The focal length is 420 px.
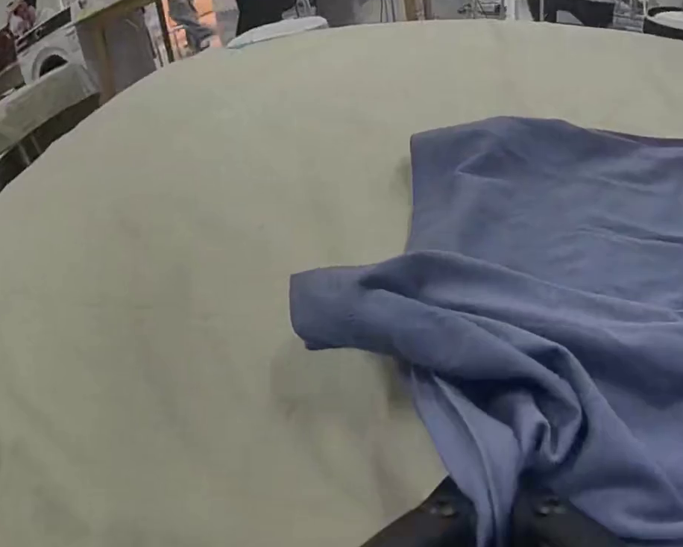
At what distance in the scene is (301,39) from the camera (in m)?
0.80

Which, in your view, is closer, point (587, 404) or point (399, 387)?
point (587, 404)

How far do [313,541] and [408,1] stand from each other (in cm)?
172.6

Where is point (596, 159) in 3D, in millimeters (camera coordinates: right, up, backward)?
(168, 82, -246)

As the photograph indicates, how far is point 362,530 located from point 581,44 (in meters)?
0.71

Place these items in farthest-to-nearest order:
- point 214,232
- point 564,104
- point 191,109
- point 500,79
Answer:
point 191,109, point 500,79, point 564,104, point 214,232

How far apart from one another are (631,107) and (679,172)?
161 millimetres

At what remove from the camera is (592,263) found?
0.19 meters

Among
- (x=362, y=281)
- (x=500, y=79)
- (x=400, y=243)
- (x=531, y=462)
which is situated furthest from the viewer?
(x=500, y=79)

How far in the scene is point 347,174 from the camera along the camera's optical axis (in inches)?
12.28

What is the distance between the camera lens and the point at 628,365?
0.469ft

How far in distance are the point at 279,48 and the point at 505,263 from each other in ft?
2.43

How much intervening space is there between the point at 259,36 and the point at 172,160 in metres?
0.94

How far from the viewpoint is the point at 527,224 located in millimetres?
219

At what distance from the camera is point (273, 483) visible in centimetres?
15.3

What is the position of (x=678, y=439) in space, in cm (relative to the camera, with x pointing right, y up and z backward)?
(12.9, -6.8, -12.1)

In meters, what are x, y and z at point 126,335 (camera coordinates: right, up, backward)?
(-0.131, -0.033, -0.239)

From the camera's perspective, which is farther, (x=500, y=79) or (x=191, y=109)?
(x=191, y=109)

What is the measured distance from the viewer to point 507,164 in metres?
0.25

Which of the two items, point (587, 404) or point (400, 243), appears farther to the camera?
point (400, 243)

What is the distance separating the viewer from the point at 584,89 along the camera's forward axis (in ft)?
1.24

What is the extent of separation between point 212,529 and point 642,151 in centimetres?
33.7

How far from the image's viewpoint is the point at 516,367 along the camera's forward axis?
0.478 feet
